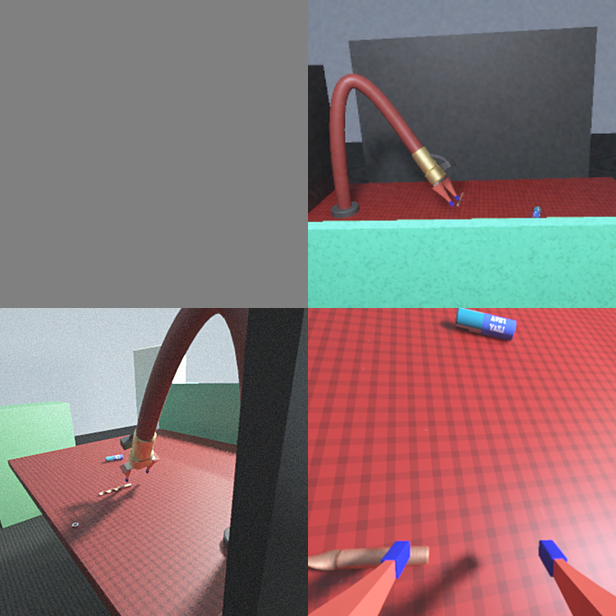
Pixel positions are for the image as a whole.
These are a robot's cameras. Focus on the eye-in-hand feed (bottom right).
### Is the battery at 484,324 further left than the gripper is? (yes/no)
No.

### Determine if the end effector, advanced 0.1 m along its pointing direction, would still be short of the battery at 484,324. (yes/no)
Yes.

